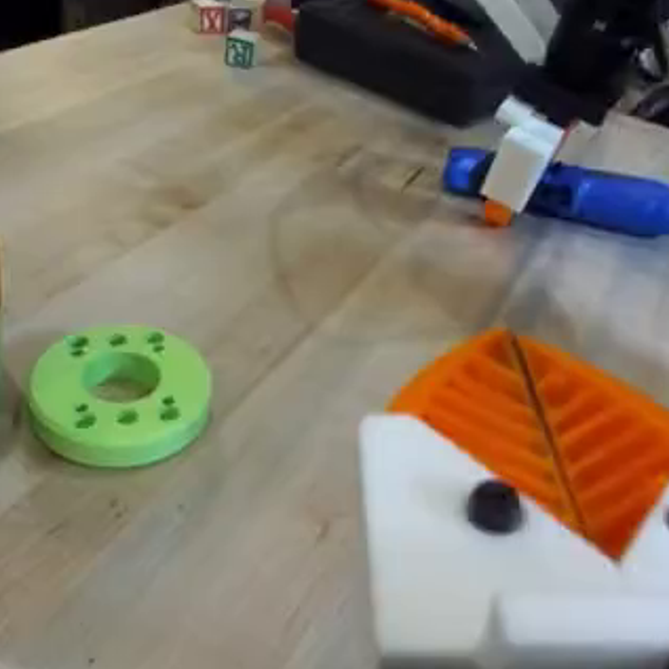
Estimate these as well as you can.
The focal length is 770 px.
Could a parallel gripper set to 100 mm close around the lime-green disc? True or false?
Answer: true
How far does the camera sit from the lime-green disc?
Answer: roughly 399 mm
